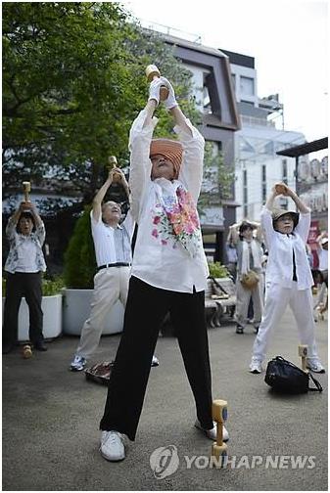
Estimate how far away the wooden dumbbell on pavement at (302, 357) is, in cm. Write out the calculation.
Edges: (302, 345), (304, 371)
Physical span: about 22.4 cm
Apparent span = sqrt((304 - 302)^2 + (371 - 345)^2) = 26 px
Focal length: about 450 px
Distance = focal length * physical span / apparent span = 450 * 22.4 / 26 = 387.7 cm
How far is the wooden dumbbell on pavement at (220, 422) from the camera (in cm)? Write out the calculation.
Edges: (220, 399), (219, 467)
Physical span: about 32.6 cm
Apparent span = sqrt((220 - 219)^2 + (467 - 399)^2) = 68 px
Distance = focal length * physical span / apparent span = 450 * 32.6 / 68 = 215.7 cm
